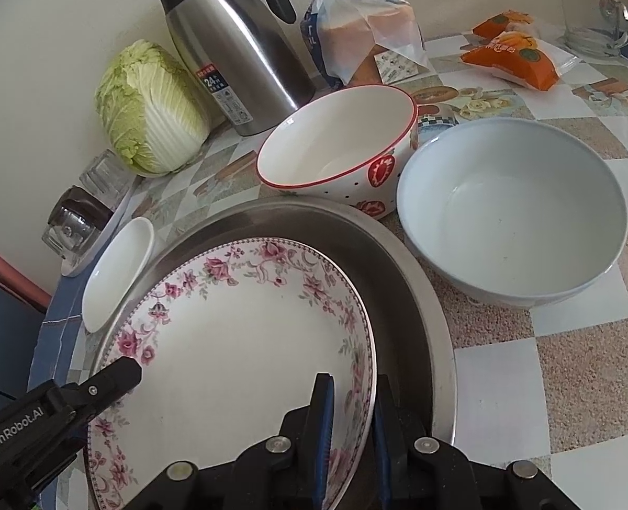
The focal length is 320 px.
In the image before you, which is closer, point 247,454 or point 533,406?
point 247,454

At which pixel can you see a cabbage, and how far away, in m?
(148,108), 0.361 m

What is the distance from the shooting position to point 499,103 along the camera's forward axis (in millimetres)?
241

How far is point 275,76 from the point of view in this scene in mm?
356

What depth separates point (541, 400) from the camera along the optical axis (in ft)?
0.37

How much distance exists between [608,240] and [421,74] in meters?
0.31

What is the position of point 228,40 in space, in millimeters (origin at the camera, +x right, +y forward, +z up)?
(-106, 310, 256)

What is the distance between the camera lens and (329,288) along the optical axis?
0.497 feet

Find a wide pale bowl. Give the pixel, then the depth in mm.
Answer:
[514, 207], 156 mm

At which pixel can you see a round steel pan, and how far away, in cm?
[394,255], 13.3 cm

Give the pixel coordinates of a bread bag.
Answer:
(368,35)

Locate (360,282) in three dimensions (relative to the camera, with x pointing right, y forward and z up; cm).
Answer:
(2.1, 14.4, -1.2)

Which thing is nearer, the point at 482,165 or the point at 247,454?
the point at 247,454

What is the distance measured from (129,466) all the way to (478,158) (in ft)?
0.92

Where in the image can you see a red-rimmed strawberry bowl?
(336,145)

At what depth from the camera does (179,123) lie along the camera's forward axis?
39.7 cm

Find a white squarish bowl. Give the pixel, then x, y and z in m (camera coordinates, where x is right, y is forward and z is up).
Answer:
(116, 275), at (-0.211, 0.297, -0.015)

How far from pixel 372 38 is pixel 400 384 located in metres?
0.32

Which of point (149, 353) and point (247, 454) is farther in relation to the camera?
point (149, 353)

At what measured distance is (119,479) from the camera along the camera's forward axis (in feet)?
0.42

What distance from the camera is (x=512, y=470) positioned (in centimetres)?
5.4

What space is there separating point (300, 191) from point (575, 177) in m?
0.15

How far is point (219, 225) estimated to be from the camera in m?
0.21
